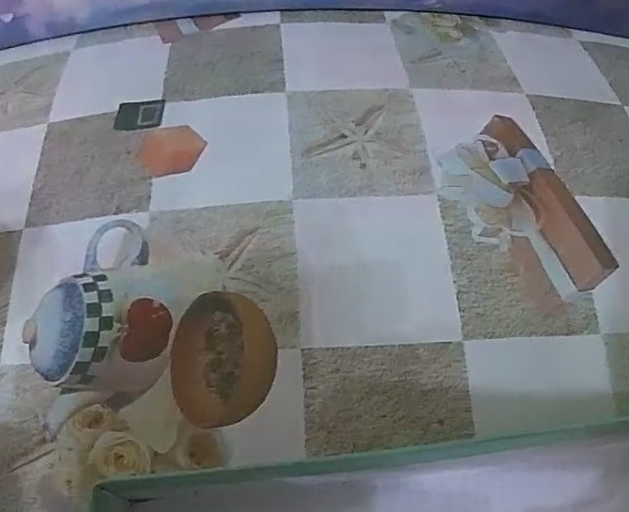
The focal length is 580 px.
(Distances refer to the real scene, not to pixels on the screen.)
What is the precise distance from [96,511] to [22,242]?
13.7 cm

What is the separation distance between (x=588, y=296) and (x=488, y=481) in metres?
0.092

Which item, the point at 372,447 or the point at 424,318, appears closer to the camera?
the point at 372,447

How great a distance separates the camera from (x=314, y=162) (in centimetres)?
25.5

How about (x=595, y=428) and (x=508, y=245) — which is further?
(x=508, y=245)

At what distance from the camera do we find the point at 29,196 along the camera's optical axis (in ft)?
0.817

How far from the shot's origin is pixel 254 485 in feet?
0.590

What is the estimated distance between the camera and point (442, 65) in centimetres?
29.4

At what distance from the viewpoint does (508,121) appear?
272 millimetres

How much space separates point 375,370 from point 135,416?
0.293 ft

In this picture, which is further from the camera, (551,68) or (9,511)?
(551,68)

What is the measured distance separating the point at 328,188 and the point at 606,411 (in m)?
0.146

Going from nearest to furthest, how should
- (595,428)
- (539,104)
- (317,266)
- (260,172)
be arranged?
(595,428) < (317,266) < (260,172) < (539,104)

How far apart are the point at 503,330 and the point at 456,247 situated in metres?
0.039

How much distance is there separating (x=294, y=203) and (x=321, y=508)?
0.124 meters

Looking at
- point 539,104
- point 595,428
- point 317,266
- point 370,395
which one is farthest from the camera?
point 539,104

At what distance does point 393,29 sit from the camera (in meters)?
0.313

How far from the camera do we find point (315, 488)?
7.08 inches

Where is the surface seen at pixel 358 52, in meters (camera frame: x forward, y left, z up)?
(0.298, -0.025, 0.110)

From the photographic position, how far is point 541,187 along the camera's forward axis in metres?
0.251

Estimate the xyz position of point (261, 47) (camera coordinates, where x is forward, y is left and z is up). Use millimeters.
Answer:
(300, 26, 115)

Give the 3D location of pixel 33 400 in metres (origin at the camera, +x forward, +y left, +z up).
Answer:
(0.198, 0.108, -0.053)

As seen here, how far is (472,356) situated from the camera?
20.9 centimetres
